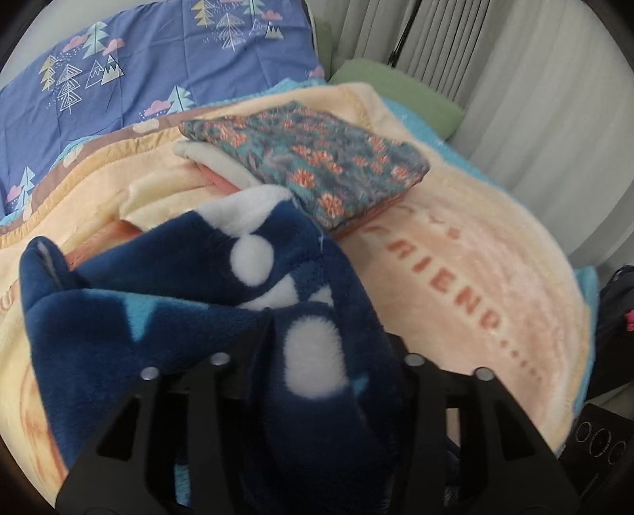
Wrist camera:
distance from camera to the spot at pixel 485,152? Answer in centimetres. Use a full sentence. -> The z-distance from the camera to the spot at pixel 485,152 is 69.4 cm.
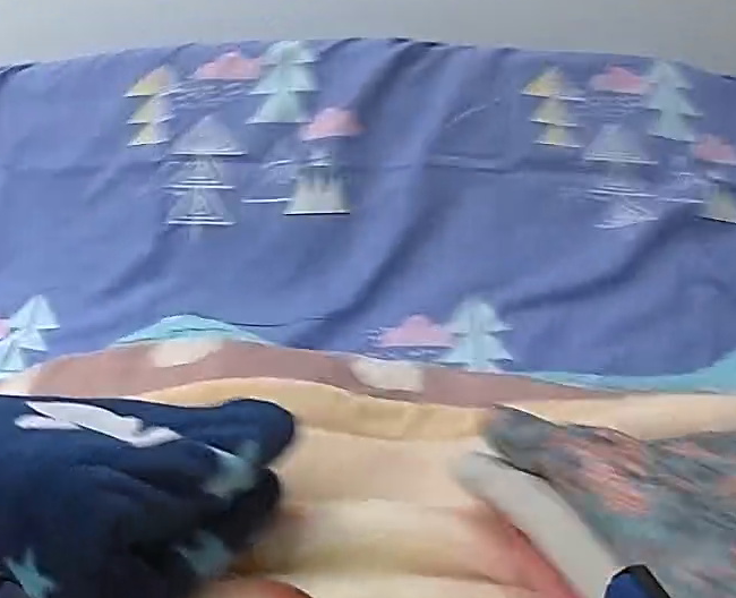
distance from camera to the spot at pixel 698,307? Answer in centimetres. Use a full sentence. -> The z-distance from the camera to the spot at pixel 698,307 is 86.2 cm.
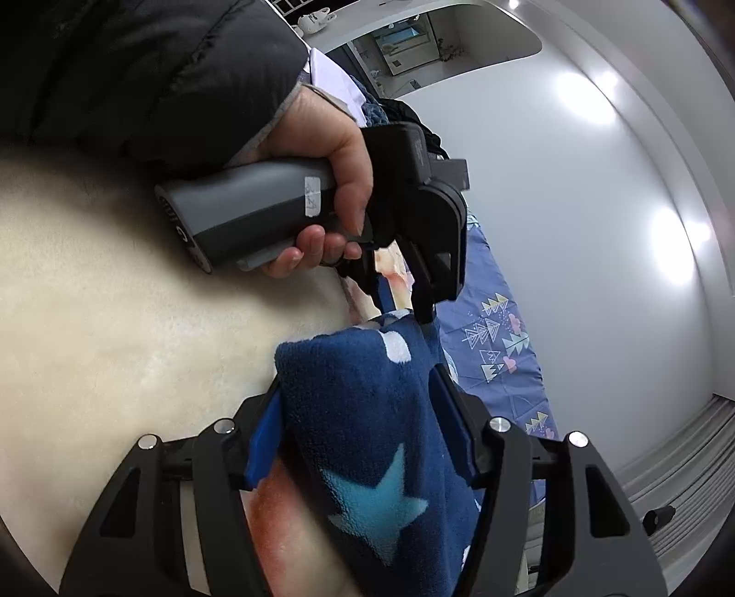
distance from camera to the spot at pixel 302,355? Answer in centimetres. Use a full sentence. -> The z-distance from the camera to the spot at pixel 302,355 is 10.7 cm.
